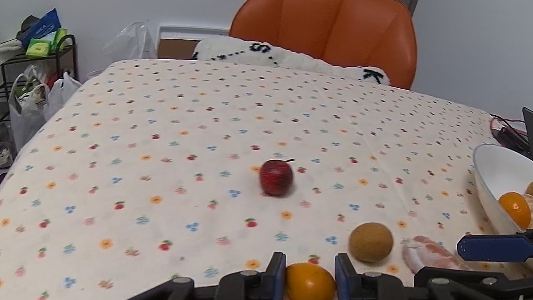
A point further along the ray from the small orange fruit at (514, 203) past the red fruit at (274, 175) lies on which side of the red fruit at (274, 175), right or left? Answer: left
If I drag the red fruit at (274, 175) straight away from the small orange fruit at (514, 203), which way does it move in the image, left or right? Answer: left
